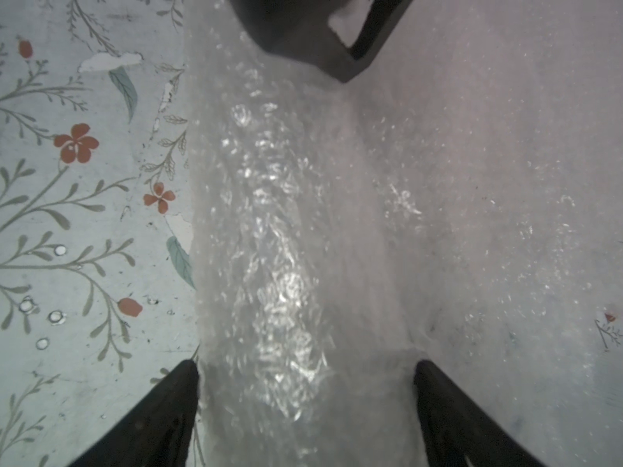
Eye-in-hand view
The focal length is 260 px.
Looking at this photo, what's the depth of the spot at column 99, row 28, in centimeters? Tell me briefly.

Roughly 14.0 cm.

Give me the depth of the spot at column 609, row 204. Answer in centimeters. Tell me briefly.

Maybe 25.5 cm.

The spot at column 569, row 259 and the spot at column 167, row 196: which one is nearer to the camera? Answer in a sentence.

The closer one is the spot at column 167, row 196.

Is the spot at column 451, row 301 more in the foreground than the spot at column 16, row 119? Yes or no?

No.

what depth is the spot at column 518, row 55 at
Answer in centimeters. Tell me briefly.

Maybe 24.1 cm.

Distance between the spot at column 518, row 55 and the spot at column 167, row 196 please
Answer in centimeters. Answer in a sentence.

They're about 31.7 cm apart.

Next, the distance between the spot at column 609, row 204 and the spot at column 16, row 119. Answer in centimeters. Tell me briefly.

Somewhere around 45.2 cm.

